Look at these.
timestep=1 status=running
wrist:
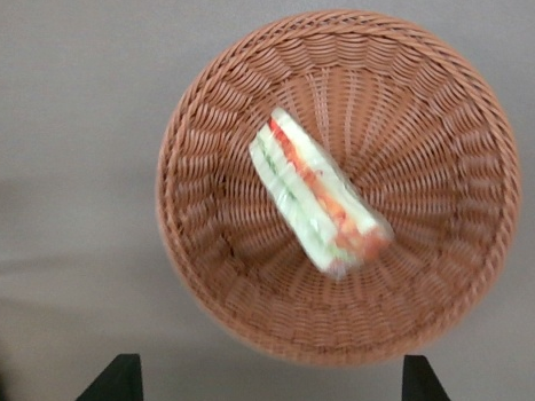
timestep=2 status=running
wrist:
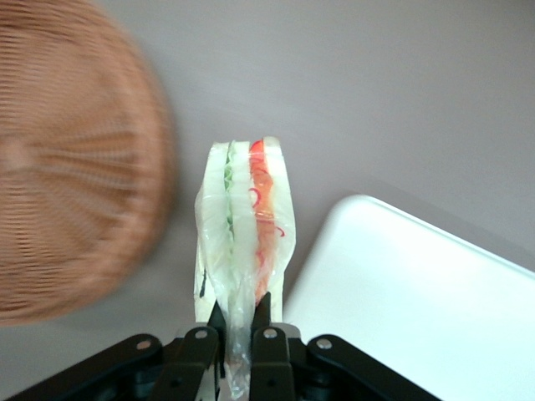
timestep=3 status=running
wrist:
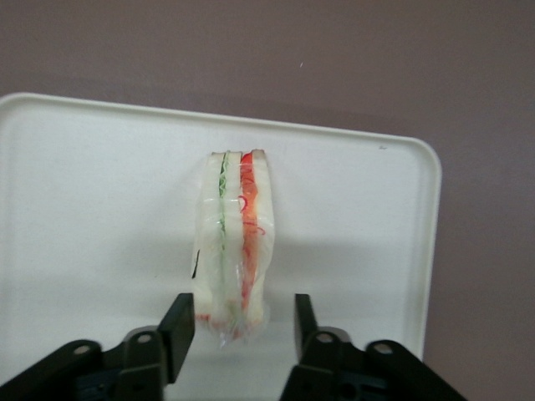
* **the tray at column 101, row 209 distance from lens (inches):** 10.2
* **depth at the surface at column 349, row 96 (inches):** 11.5
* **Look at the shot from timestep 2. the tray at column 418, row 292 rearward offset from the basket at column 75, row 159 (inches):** 2.1
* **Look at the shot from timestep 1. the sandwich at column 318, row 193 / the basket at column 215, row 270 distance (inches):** 5.6
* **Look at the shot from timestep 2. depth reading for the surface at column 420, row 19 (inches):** 12.4
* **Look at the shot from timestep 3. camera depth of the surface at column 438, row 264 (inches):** 12.4
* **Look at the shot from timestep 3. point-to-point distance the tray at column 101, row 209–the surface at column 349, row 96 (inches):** 9.2
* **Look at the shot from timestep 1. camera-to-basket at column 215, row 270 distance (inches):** 15.9
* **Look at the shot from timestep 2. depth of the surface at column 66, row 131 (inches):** 11.7
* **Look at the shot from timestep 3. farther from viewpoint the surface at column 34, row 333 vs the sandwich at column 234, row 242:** surface at column 34, row 333
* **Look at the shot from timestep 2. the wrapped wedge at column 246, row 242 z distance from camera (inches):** 5.6
